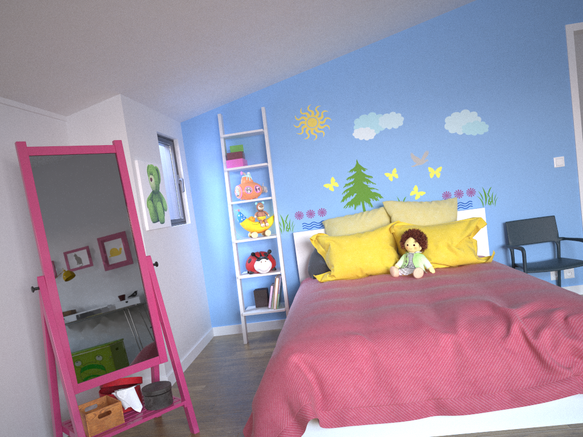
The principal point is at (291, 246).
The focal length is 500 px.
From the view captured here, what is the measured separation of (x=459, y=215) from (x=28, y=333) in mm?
3136

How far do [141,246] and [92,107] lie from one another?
109 cm

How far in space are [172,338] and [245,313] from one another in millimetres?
1447

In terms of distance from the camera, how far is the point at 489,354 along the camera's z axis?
6.76 ft

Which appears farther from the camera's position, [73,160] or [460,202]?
[460,202]

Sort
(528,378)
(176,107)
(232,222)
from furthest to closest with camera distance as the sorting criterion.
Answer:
1. (232,222)
2. (176,107)
3. (528,378)

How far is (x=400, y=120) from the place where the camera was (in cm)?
408

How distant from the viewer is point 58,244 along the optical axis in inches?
89.4

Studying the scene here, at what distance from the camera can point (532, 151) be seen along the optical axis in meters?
4.02

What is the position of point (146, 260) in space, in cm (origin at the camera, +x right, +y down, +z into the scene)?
(-73, 7, 254)

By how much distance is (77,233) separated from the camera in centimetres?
233

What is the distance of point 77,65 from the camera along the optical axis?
244 centimetres

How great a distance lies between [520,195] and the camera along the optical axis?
406cm

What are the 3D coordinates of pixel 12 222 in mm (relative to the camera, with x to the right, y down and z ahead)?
(-1353, -117, 2447)

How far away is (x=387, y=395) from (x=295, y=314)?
0.88 metres

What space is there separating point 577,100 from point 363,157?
171 centimetres

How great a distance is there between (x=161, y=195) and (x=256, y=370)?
1355 mm

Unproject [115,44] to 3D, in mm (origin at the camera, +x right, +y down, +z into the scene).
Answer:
(-829, -949, 2372)

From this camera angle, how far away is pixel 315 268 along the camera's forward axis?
385cm

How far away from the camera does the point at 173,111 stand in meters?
3.84

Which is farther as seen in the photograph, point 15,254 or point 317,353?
point 15,254

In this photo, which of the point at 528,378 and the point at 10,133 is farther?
the point at 10,133

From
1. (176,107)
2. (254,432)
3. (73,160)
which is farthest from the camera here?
(176,107)
